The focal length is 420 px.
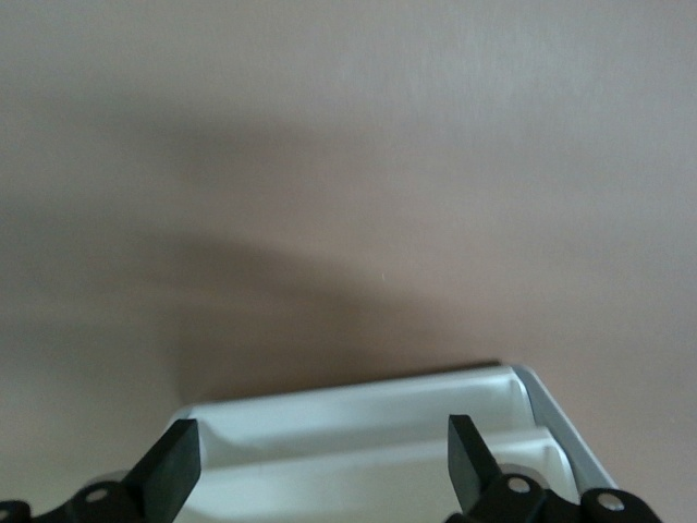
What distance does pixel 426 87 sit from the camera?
25.8 cm

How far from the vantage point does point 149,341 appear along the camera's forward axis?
31.8 centimetres

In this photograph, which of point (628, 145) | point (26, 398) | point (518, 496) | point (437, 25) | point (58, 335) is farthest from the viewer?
point (26, 398)

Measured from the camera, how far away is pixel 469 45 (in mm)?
250

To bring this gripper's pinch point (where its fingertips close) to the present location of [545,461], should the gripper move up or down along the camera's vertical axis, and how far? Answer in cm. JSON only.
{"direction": "down", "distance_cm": 5.6}

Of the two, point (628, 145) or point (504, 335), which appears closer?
point (628, 145)

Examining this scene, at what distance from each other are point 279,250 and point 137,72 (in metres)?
0.14

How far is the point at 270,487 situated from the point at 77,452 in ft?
0.68

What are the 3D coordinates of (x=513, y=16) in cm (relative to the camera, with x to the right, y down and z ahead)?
(9.5, -14.6, 24.5)

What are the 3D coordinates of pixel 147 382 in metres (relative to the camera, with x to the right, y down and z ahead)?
(-0.162, 0.092, 0.332)

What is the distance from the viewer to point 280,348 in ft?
1.06

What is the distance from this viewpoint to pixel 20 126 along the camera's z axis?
0.26 meters

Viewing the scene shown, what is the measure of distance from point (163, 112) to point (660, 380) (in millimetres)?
427

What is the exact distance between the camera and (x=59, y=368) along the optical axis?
1.062ft

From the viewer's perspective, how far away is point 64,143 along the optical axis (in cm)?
26.2

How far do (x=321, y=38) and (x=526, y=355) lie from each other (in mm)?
272

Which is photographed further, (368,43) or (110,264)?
(110,264)

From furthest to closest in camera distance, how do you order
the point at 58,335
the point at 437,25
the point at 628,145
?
the point at 58,335 → the point at 628,145 → the point at 437,25

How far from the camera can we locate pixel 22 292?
29.9 cm

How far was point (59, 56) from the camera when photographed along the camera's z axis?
0.24 m

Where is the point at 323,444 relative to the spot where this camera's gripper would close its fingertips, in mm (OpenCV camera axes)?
(-11, 76, 162)

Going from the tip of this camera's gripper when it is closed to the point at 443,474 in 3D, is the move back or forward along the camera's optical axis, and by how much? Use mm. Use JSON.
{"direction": "forward", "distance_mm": 95}

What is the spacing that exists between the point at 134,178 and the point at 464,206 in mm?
218

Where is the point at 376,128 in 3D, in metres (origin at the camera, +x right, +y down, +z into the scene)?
(0.015, -0.087, 0.266)

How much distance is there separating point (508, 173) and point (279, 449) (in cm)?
26.4

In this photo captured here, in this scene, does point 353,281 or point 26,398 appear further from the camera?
point 26,398

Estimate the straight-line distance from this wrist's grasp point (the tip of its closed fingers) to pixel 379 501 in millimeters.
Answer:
137
